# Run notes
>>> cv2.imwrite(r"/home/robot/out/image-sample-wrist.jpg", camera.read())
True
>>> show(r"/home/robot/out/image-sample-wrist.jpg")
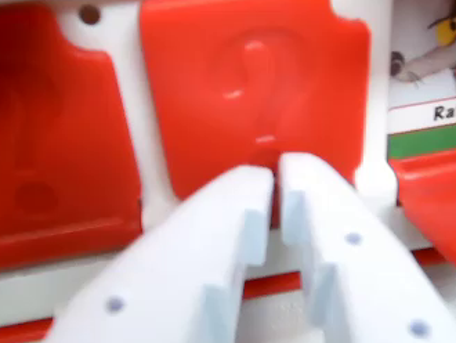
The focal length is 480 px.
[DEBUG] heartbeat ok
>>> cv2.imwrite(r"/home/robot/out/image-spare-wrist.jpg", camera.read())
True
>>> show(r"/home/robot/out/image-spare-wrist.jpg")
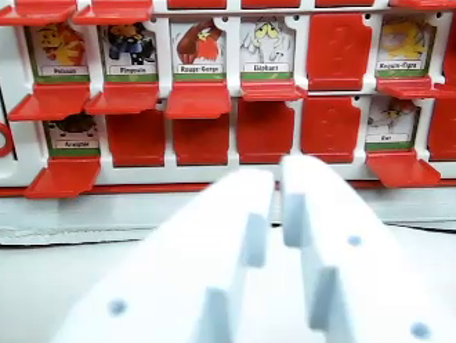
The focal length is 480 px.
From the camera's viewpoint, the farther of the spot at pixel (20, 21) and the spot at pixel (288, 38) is the spot at pixel (288, 38).
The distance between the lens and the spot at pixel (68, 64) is 8.7 inches.
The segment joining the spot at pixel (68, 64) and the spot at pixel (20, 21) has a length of 1.5 inches.
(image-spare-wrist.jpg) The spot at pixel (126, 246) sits 10.5 inches from the camera.
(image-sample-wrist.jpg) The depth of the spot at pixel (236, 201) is 2.4 inches.
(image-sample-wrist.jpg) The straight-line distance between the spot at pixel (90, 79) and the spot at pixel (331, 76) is 1.3 inches.
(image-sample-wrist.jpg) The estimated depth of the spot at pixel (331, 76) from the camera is 2.5 inches.
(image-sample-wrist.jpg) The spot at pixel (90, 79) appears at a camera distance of 2.3 inches.
